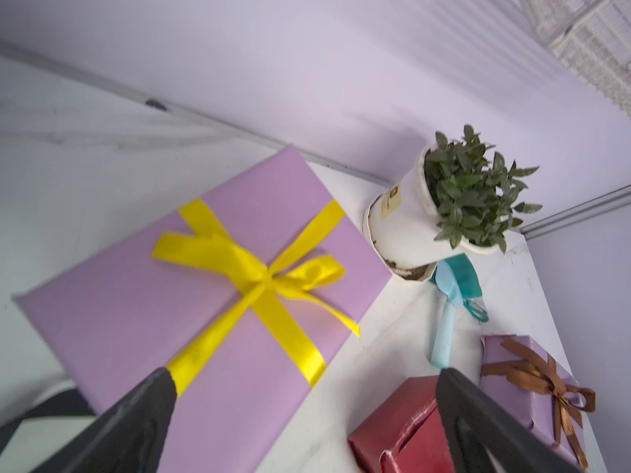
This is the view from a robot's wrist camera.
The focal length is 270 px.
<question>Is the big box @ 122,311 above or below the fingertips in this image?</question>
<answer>In the image, the big box @ 122,311 is above the fingertips.</answer>
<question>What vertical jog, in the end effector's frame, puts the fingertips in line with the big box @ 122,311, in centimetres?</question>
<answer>It's 2.6cm down.</answer>
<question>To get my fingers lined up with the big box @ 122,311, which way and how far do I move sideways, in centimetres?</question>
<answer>About 11.5cm to the left, I think.</answer>
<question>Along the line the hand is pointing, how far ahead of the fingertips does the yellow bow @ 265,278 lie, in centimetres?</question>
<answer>About 10.5cm.</answer>
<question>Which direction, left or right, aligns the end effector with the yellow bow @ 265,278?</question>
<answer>From what I can see, left.</answer>
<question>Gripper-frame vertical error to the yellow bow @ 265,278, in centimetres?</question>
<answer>Move the gripper 3.3cm down.</answer>
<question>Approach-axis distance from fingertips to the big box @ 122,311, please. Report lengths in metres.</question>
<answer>About 0.063m, forward only.</answer>
